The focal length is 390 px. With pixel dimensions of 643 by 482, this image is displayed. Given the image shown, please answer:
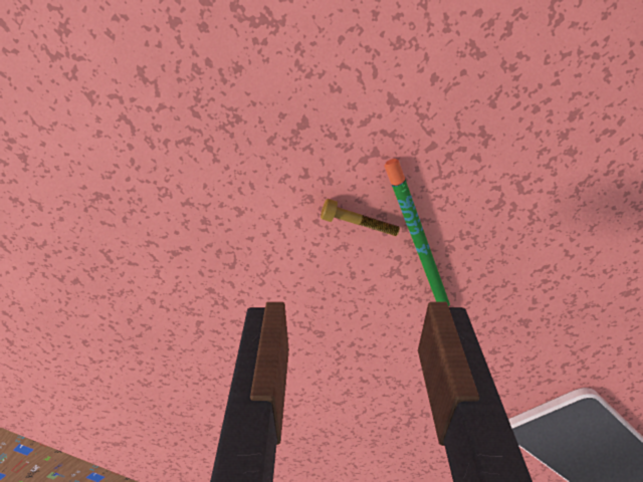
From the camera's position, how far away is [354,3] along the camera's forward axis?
15.5 cm

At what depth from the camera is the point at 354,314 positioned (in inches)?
9.92

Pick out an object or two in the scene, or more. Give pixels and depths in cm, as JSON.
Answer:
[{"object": "pen", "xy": [415, 228], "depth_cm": 20.5}, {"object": "bolt", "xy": [356, 218], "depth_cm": 20.2}, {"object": "phone", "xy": [581, 439], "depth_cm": 31.2}]

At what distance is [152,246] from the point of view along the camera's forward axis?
0.739 feet

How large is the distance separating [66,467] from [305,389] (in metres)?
2.18

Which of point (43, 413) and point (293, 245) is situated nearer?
point (293, 245)

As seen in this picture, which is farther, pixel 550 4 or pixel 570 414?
pixel 570 414

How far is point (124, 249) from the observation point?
0.23 meters

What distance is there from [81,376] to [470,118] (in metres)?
0.32

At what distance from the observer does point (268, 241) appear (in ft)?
0.73

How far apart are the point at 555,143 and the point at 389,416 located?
0.24 metres

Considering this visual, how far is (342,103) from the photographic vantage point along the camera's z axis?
17.7 centimetres

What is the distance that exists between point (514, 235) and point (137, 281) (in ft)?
0.73

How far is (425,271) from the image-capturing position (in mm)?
223

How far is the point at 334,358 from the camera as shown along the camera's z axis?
0.909 ft

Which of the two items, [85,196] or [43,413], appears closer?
[85,196]

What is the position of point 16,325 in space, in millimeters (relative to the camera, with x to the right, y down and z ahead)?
(-208, 58, 266)

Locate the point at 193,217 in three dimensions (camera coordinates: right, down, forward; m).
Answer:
(-0.070, -0.013, 0.214)
